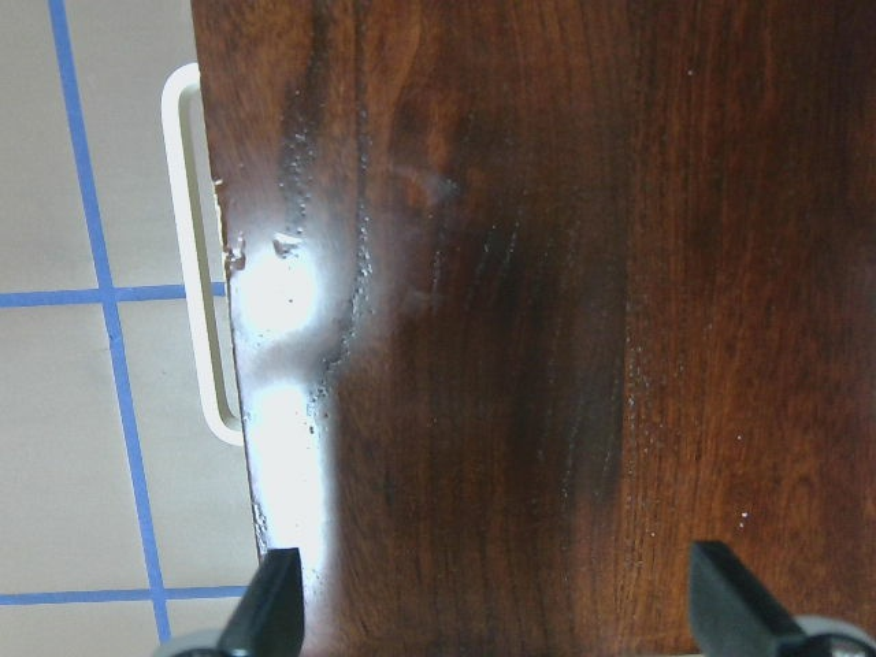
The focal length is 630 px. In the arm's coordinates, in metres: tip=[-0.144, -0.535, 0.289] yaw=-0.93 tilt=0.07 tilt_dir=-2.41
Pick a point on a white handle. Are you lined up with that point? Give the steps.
White handle: at (184, 82)
Going straight down, the gripper lands at: (473, 439)
Gap right in the picture ≈ -0.116 m
Gap up in the picture ≈ 0.141 m
Picture right, in the arm's axes = (cos(yaw), sin(yaw)) = (cos(-0.93), sin(-0.93)) = (0.598, -0.802)
Picture up, in the arm's axes = (-sin(yaw), cos(yaw)) = (0.802, 0.598)
Move = gap right × picture right + gap up × picture up = -0.116 × (0.598, -0.802) + 0.141 × (0.802, 0.598) = (0.044, 0.177) m
Target = tip + move = (-0.144, -0.535) + (0.044, 0.177) = (-0.100, -0.358) m
Length of the move = √(0.044² + 0.177²) = 0.182 m
Lined up (within 0.02 m)? 0.182 ≥ 0.02, so no
